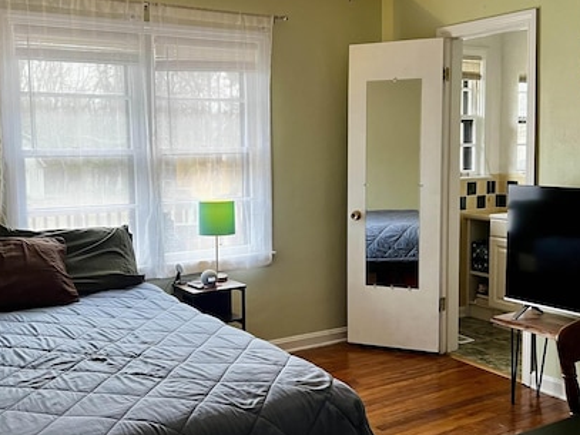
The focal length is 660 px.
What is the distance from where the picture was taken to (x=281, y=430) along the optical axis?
203 cm

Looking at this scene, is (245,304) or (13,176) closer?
(13,176)

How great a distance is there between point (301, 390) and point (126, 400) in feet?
1.82

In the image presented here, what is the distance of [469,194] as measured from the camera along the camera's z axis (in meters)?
5.58

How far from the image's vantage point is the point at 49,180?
371 centimetres

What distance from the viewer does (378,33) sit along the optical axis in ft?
16.3

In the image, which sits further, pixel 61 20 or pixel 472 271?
pixel 472 271

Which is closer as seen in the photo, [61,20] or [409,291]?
[61,20]

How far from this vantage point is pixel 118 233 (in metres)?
3.73

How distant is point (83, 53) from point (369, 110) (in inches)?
76.3

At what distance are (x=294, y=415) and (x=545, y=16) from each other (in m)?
2.85

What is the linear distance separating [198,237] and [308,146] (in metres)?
1.04

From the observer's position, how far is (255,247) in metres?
4.46

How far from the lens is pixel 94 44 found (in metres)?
3.78

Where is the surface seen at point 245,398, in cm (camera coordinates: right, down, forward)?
(-14, 56, 207)

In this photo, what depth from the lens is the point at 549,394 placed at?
3885 mm

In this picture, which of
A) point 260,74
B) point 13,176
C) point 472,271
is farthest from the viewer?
point 472,271

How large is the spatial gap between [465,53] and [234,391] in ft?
14.0

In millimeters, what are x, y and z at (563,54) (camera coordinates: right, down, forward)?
(1514, -901, 3704)

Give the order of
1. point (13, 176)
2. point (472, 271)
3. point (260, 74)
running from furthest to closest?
1. point (472, 271)
2. point (260, 74)
3. point (13, 176)

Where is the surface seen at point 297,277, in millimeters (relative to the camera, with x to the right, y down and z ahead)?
(49, 423, 4709)

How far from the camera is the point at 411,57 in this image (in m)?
4.45

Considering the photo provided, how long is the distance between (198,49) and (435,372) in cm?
252
